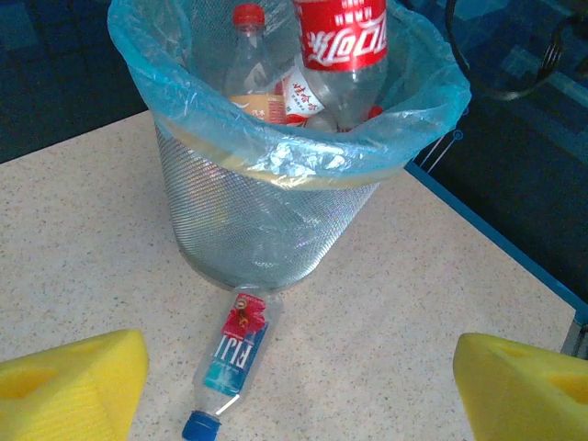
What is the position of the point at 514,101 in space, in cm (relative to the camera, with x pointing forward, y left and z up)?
(51.5, -32.0, 17.2)

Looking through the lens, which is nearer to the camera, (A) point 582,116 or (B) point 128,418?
(B) point 128,418

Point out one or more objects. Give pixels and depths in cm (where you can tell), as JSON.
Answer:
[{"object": "blue-capped Fiji bottle", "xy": [234, 354], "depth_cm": 35.0}, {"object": "red cola label", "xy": [340, 37]}]

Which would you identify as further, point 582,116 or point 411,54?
point 582,116

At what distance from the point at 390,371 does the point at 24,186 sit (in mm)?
520

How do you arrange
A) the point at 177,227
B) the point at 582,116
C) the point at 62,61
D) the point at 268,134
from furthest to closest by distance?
the point at 582,116 > the point at 62,61 > the point at 177,227 > the point at 268,134

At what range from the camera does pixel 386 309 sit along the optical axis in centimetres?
48.2

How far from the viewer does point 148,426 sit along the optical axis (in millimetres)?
347

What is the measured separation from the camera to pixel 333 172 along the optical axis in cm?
22.5

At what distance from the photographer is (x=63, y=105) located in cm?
47.8

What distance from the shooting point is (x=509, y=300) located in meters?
0.539

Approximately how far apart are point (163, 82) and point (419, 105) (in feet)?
0.577

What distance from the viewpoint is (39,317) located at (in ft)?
1.242

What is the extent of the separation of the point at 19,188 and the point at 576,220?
78.7 cm

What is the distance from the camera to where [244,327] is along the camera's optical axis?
36.9 centimetres

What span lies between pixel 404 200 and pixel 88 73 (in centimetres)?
50.9

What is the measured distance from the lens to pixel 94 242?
1.443ft

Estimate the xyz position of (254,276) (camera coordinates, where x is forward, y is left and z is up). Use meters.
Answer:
(0.399, 0.044, -0.062)
